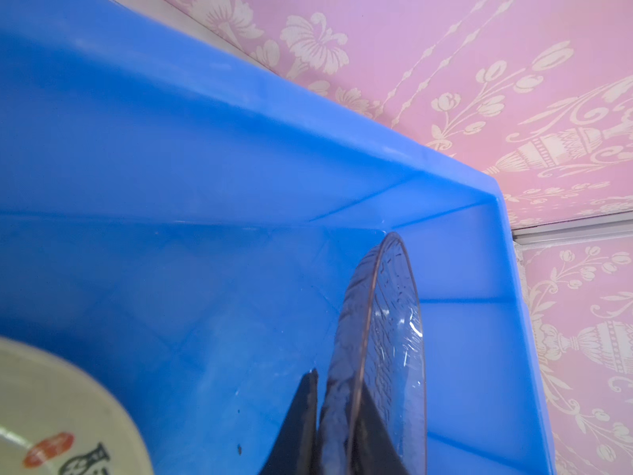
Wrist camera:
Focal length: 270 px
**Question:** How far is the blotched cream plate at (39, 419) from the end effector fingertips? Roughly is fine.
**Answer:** About 9cm

